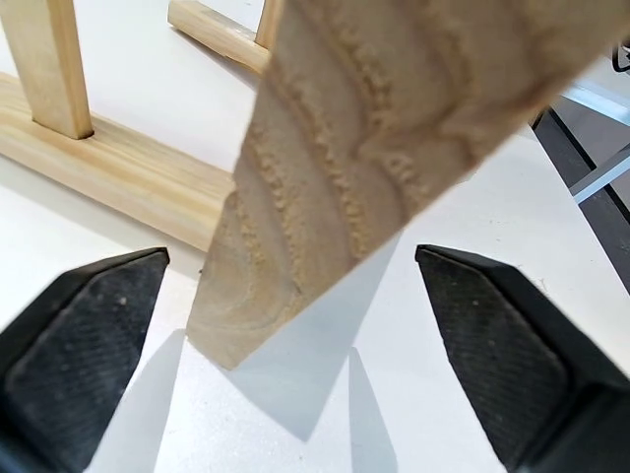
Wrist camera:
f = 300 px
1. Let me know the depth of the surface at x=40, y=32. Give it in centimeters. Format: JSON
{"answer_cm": 10.6}
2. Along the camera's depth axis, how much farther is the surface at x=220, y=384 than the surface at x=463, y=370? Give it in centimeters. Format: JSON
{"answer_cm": 4.7}
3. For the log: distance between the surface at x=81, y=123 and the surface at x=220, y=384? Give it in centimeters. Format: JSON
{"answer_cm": 13.3}
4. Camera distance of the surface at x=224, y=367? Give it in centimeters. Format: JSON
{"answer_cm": 12.8}
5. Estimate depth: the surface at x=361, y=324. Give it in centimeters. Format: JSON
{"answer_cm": 15.7}
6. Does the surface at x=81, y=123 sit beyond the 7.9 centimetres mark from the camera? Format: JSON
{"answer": true}
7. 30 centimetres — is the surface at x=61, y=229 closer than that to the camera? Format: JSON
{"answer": true}
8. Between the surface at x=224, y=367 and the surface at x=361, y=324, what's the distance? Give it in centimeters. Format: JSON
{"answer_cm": 7.1}
